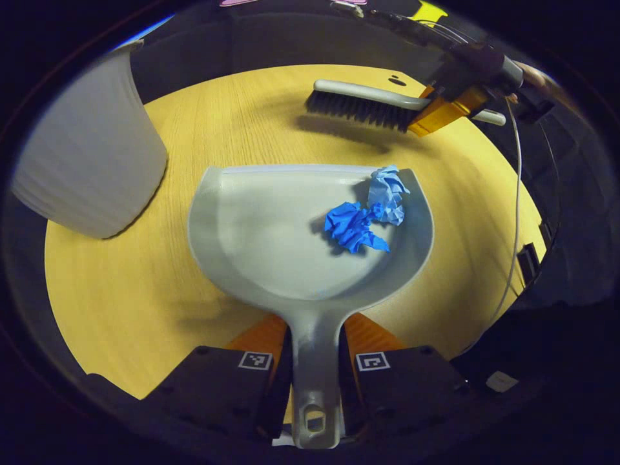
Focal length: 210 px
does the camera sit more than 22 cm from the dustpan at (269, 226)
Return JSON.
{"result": false}
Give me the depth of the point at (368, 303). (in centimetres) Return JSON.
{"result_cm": 12.5}
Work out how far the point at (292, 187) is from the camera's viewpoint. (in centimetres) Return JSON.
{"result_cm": 17.8}
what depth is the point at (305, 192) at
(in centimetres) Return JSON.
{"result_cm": 17.9}
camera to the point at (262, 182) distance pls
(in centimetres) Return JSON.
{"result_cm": 17.7}
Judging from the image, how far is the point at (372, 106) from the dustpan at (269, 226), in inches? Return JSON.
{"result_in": 7.7}
